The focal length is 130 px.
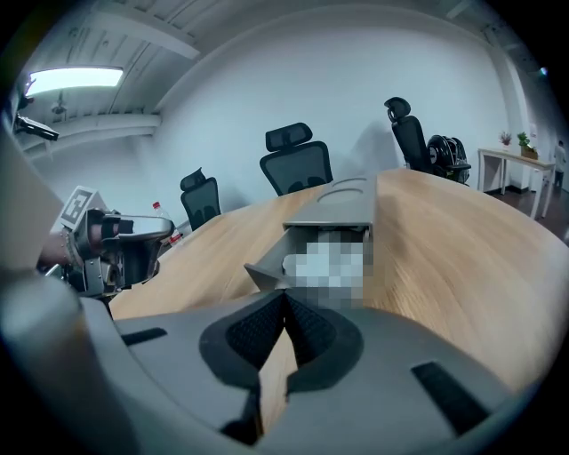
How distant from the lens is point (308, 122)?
3.732ft

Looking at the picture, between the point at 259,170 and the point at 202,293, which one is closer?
the point at 202,293

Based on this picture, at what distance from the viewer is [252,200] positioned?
5.371 feet

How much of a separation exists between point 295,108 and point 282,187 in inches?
36.40

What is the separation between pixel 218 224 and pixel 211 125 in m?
1.491

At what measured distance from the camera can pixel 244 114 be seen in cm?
120.0

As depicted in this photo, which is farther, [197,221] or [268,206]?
[197,221]

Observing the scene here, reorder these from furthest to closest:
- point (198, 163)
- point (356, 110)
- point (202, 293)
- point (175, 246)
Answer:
1. point (198, 163)
2. point (356, 110)
3. point (175, 246)
4. point (202, 293)

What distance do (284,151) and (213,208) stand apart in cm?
85.9

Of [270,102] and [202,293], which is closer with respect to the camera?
[202,293]

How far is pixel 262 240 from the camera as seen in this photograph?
330 mm

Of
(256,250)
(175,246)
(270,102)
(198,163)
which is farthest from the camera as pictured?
(198,163)

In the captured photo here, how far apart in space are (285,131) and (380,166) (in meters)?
1.026

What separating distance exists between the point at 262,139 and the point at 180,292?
4.990 feet

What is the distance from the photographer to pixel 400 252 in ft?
0.490

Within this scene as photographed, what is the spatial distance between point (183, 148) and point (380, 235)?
7.593 feet

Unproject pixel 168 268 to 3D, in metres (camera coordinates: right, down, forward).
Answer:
(-0.384, 0.145, 0.355)

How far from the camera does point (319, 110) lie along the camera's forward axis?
41.79 inches

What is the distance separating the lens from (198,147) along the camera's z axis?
1449 mm

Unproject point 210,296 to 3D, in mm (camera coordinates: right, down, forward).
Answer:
(-127, 123, 199)

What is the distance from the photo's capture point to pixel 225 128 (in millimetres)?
1302

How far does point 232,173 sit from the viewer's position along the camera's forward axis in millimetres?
1534

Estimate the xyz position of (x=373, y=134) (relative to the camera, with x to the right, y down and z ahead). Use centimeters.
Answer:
(89.9, -90.7, 104.0)
